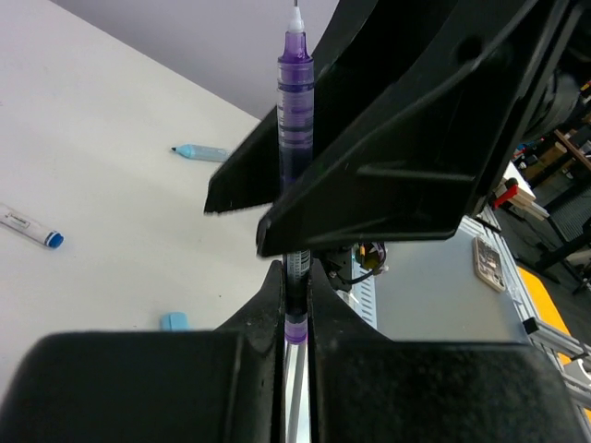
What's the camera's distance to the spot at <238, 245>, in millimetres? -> Roughly 475 millimetres
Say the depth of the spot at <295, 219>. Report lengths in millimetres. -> Roughly 98 millimetres
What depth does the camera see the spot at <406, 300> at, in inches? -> Roughly 23 inches
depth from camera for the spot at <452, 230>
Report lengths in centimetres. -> Roughly 13 centimetres
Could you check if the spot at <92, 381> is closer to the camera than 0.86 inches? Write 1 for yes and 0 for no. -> 0
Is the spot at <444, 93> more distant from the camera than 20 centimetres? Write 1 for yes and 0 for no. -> 0
